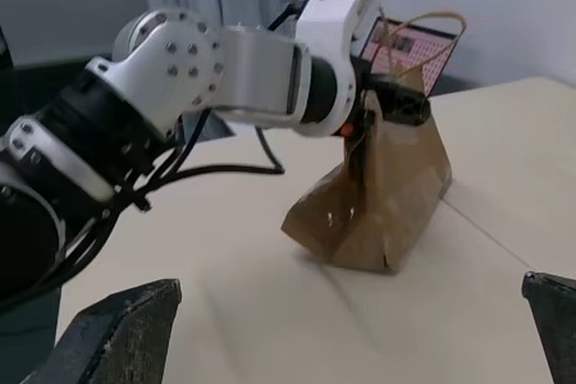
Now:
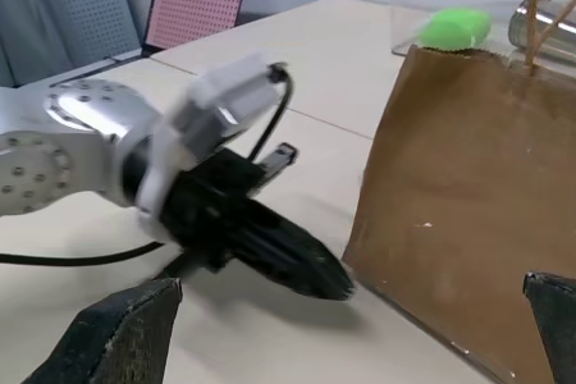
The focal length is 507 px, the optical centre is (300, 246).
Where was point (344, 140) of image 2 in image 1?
[497, 256]
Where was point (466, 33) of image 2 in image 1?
out of view
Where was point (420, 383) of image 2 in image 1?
out of view
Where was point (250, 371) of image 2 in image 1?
out of view
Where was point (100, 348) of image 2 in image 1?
on the gripper
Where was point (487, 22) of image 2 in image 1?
out of view
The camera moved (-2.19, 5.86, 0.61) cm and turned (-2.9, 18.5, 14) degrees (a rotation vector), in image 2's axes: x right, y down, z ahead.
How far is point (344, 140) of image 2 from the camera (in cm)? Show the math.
Match in image 1: (497, 256)
Lens distortion: small
With the camera's turn undone = (497, 256) rotated by (2.9, -18.5, -14) degrees = (320, 205)
Parallax in y = 205 - 140 = 65 px
Pixels from centre = 205 - 246 = -41 px
Depth = (focal length * move down - pixels from centre * move ahead) / parallax = (507 * 5.86 - (-41) * 0.61) / 65 = (2971.02 - (-25.01)) / 65 = 2996.03 / 65 = 46.1 cm
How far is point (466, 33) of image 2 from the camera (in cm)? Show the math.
Match in image 1: out of view, so can't triangulate
Depth ~ 57.4 cm
